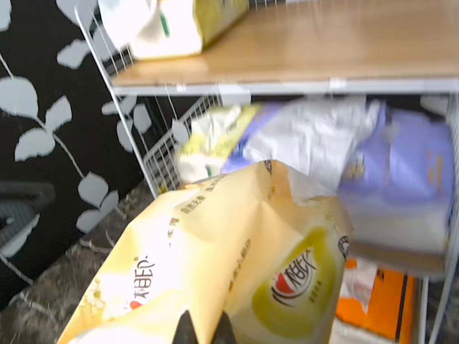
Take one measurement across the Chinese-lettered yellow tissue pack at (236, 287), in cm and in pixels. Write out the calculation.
True size ≈ 9.6 cm
Edges: (88, 287), (339, 287)
Size in the image = 339 - 88 = 251 px
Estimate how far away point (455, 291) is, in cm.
45.0
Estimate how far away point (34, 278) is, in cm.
76.3
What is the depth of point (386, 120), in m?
0.291
